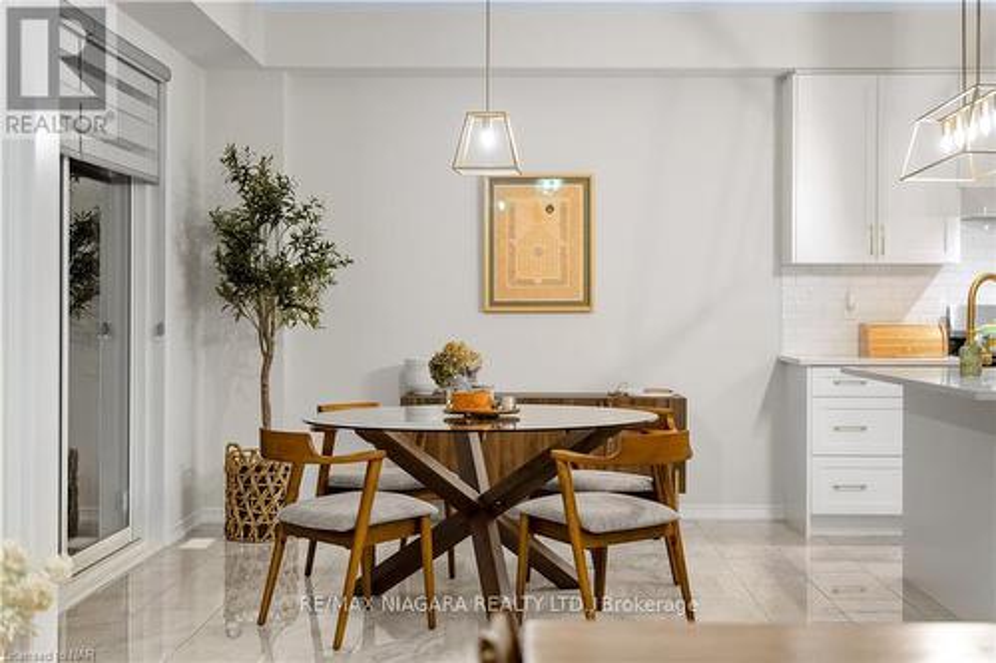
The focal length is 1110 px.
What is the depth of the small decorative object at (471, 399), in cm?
437.5
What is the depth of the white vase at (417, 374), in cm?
646.1
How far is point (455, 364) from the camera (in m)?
4.457
